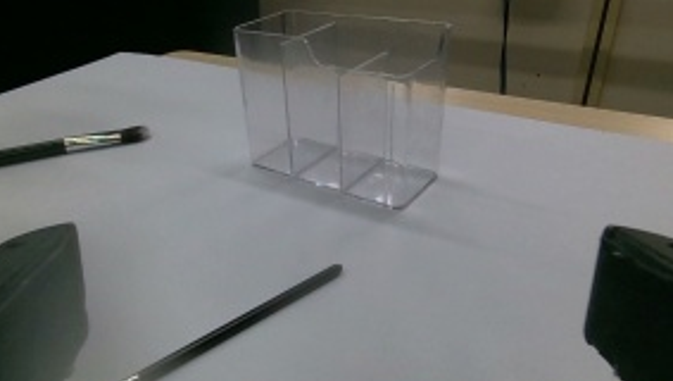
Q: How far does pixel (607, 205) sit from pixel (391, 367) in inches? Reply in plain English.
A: Around 7.2 inches, point to point.
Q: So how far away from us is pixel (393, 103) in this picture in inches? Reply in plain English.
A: Roughly 11.5 inches from the viewpoint.
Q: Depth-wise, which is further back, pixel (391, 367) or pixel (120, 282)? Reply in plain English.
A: My answer is pixel (120, 282).
